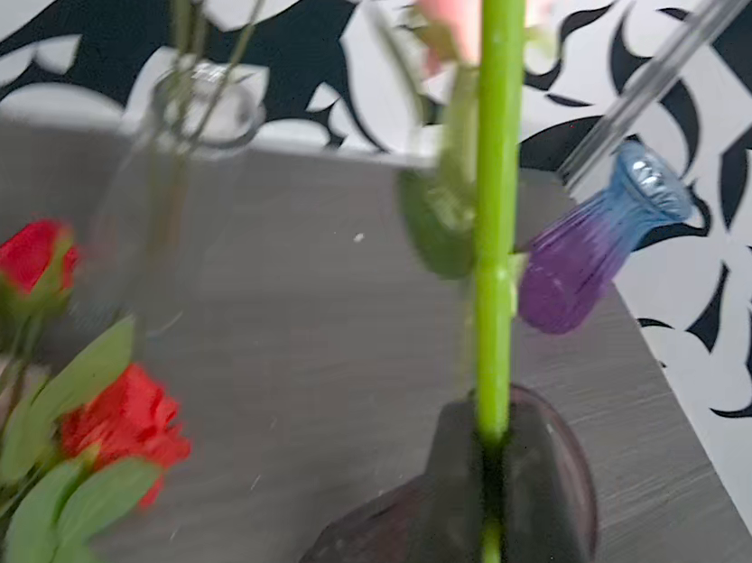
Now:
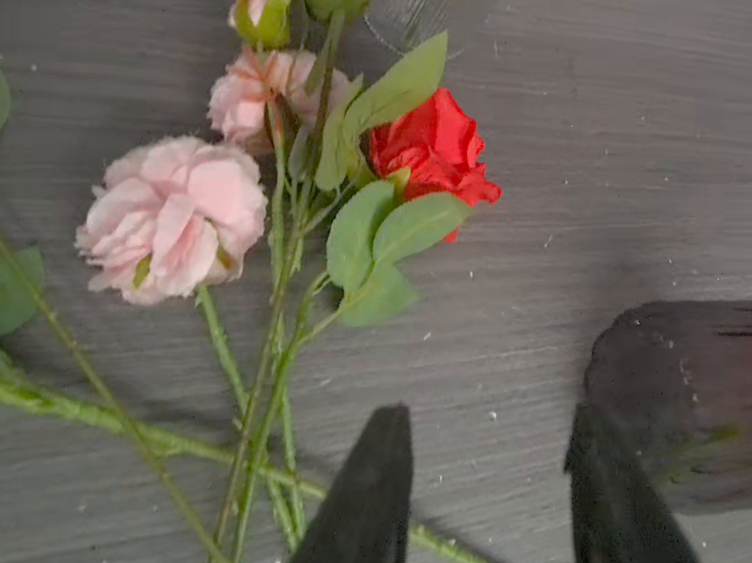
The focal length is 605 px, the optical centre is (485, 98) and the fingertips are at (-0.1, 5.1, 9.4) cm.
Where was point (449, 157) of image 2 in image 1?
[137, 424]
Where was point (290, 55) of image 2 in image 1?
out of view
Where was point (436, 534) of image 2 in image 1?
out of view
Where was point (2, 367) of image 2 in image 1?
out of view
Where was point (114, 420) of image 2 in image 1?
out of view
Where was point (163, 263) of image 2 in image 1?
out of view
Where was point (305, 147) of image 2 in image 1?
out of view
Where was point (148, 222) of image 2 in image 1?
out of view
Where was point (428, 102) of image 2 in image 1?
[120, 378]
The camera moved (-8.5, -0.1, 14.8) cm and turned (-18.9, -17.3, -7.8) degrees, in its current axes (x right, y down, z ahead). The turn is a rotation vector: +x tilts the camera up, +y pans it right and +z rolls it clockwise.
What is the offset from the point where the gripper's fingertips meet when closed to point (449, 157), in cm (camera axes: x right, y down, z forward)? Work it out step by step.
In image 1: (137, 424)
Lens distortion: small
With the camera's turn undone = (137, 424) rotated by (18.9, 17.3, 7.8) degrees = (350, 149)
Disparity in x = 350 - 449 = -99 px
Pixels from centre = 350 - 485 = -135 px
Depth = (focal length * move right - pixels from centre * move ahead) / disparity = (605 * (-8.5) - (-135) * 14.8) / (-99) = (-5142.5 - (-1998)) / (-99) = -3144.5 / (-99) = 31.8 cm
Right of the camera: about -1.9 cm
Down from the camera: about 2.9 cm
Offset = (right, down, depth) - fingertips = (-1.9, 2.9, 31.8) - (-0.1, 5.1, 9.4) = (-1.8, -2.2, 22.4) cm
Between the fingers? no
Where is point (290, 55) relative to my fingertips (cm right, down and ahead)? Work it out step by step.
In image 1: out of view, so can't triangulate
Depth: about 31.2 cm
Right of the camera = (x - centre x) * depth / focal length = (290 - 485) * 31.2 / 605 = -10.1 cm
Down from the camera = (y - centre y) * depth / focal length = (55 - 98) * 31.2 / 605 = -2.2 cm
Offset = (right, down, depth) - fingertips = (-10.1, -2.2, 31.2) - (-0.1, 5.1, 9.4) = (-10.0, -7.3, 21.8) cm
Between the fingers? no
